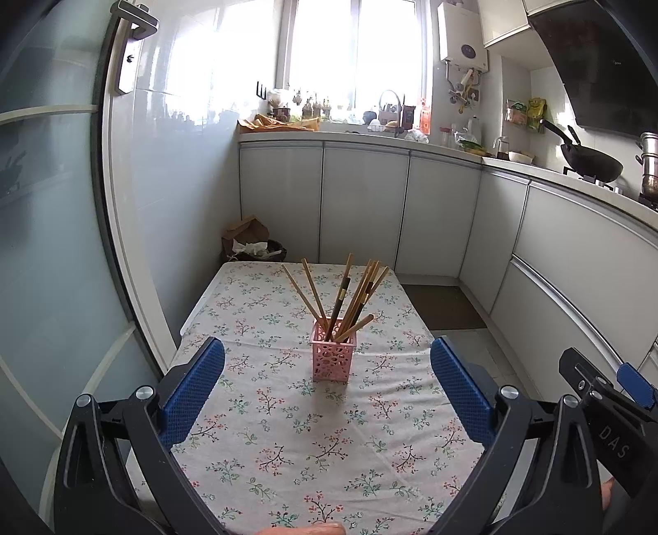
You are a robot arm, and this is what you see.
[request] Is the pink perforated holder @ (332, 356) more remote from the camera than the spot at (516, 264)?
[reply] nope
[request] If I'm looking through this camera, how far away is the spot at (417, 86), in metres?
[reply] The camera is 1.378 metres from the spot at (417, 86).
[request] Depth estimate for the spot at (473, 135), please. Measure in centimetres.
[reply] Estimated at 123.8 centimetres.
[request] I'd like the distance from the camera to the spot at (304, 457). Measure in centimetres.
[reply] Depth: 29.9 centimetres.
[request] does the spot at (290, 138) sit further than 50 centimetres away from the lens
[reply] yep
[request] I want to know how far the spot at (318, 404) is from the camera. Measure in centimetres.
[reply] The spot at (318, 404) sits about 39.3 centimetres away.
